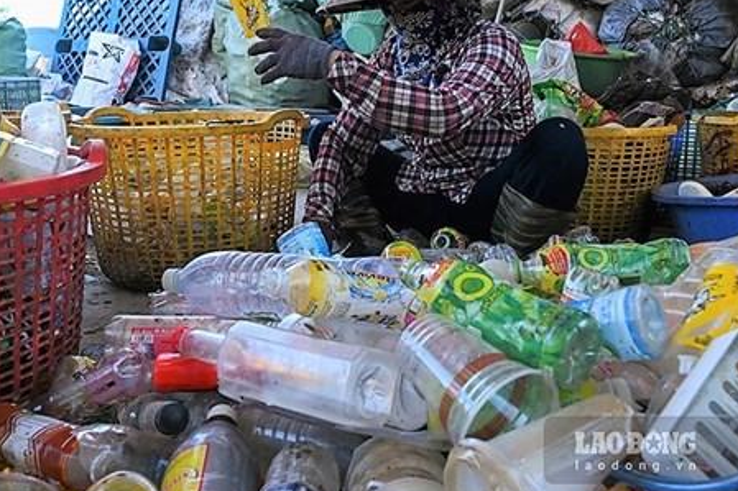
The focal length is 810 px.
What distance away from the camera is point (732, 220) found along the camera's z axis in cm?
197

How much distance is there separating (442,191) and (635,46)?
1.73 metres

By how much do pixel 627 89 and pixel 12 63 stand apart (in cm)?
319

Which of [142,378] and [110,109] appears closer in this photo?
[142,378]

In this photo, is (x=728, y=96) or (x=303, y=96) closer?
(x=728, y=96)

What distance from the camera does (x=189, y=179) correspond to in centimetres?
191

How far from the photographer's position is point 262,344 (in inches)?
42.6

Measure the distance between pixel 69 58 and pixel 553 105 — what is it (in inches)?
130

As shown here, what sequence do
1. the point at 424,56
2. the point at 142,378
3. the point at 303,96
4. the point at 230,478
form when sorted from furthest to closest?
1. the point at 303,96
2. the point at 424,56
3. the point at 142,378
4. the point at 230,478

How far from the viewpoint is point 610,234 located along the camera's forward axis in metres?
2.36

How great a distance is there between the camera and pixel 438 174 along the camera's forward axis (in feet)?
7.12

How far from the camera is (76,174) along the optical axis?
1187mm

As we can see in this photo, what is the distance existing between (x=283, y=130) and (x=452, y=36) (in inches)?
19.4

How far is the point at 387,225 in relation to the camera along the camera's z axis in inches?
91.2

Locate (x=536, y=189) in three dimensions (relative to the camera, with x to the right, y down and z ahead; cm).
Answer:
(40, -13, 191)

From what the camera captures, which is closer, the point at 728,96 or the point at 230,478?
the point at 230,478

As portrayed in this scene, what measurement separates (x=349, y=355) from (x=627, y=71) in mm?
2361

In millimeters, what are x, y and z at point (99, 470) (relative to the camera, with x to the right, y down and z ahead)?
(-332, 277, 997)

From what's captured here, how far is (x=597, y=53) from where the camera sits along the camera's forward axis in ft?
9.95

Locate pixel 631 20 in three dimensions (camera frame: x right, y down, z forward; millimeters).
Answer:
(1146, -982, 3508)

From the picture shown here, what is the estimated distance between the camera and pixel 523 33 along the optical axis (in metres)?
3.78

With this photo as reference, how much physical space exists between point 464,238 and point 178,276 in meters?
0.82

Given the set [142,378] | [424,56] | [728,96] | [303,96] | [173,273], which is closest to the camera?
[142,378]
